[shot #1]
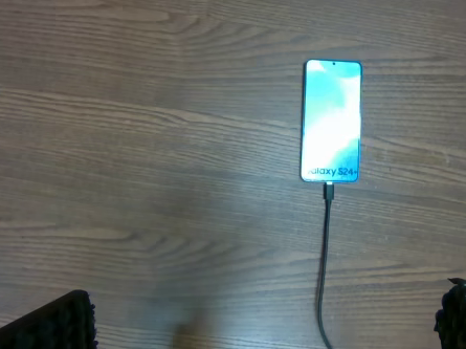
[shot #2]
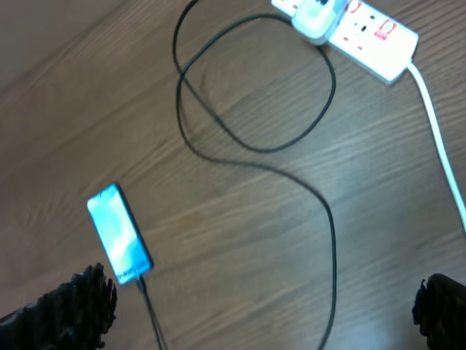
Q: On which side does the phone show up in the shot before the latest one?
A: right
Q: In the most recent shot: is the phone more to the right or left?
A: left
